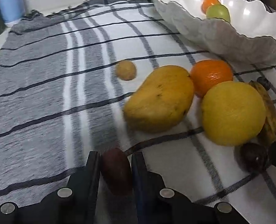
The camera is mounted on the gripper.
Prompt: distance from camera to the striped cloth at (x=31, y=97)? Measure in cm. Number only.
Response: 18.7

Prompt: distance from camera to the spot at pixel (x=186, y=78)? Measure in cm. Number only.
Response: 16.7

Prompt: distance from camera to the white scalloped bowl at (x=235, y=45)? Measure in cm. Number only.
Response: 20.1

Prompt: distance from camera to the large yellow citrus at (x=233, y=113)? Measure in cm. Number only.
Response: 12.9

